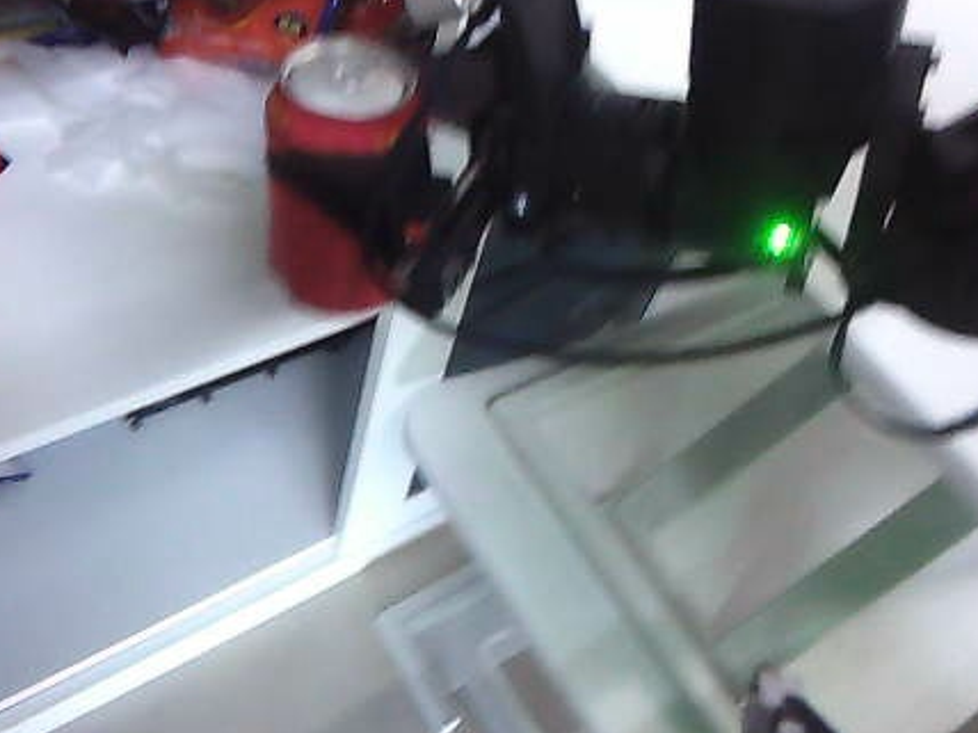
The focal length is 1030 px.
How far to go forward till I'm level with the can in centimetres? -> 30.9 cm
